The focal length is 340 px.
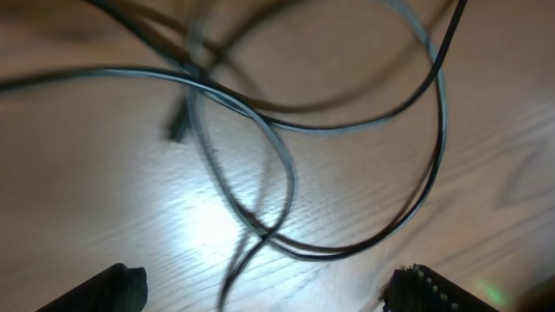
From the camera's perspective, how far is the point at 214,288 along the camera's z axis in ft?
0.741

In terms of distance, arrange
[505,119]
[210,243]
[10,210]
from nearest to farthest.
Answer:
[10,210] < [210,243] < [505,119]

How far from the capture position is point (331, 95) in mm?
206

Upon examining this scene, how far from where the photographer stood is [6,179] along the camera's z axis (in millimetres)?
167

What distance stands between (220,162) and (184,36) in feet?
0.232

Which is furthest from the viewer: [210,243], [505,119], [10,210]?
[505,119]

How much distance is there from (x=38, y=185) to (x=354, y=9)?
0.643ft

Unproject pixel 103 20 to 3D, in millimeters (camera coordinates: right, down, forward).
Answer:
(-82, -64, 158)

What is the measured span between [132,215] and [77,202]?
0.029m

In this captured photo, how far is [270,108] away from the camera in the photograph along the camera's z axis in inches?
7.74

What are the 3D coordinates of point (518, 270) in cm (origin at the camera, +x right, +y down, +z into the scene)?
(23.2, 11.0, 32.2)

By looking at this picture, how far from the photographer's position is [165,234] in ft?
0.664

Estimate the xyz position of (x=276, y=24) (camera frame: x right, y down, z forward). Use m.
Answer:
(0.000, -0.070, 0.182)

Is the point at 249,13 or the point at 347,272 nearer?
the point at 249,13

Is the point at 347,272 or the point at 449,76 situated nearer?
the point at 449,76

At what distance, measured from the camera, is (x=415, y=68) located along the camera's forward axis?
0.711ft

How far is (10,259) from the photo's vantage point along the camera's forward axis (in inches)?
7.09

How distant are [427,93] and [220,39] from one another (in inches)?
5.50

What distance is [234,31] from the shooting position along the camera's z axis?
0.177 metres

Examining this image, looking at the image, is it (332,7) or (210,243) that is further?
(210,243)

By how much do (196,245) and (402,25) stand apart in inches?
7.27

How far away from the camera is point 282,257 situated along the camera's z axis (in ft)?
0.769
